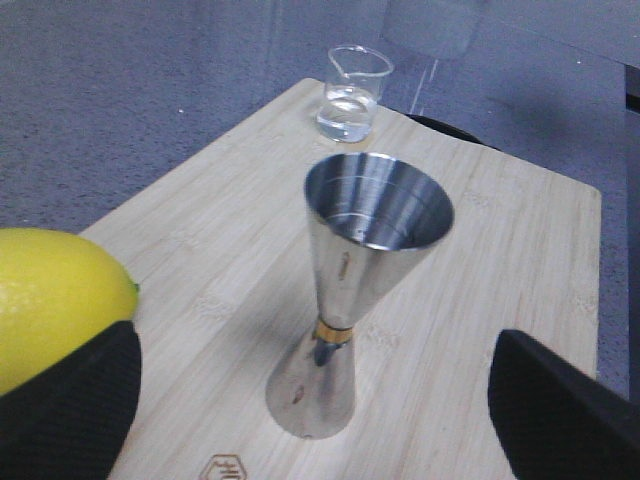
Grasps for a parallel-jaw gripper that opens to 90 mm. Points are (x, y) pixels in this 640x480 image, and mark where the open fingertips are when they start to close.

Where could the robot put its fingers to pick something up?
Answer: [[263, 228], [454, 295]]

